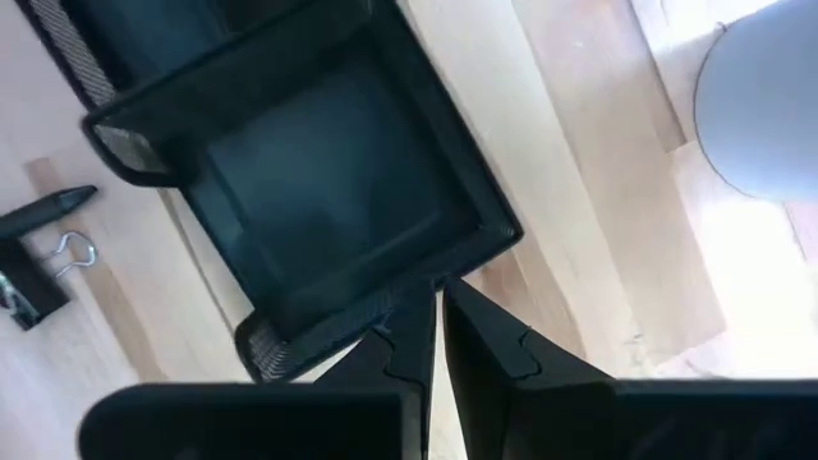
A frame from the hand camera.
am i left of the black pen
(A) Yes
(B) No
(B) No
Would the gripper still be short of the black pen after advancing 10 cm in the direction it points?
(A) Yes
(B) No
(B) No
